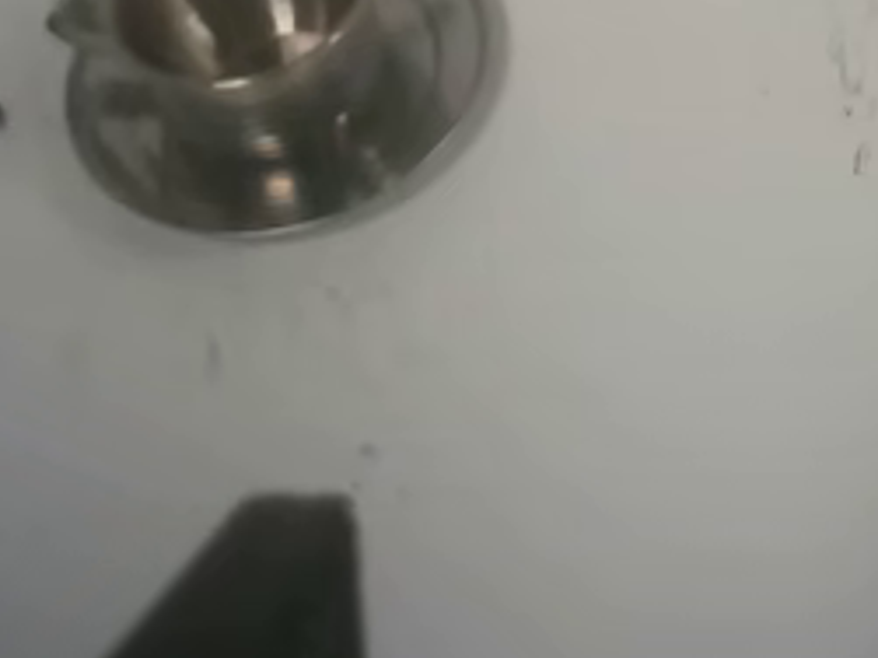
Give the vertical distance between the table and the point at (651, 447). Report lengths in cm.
0.0
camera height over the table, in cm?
35.6
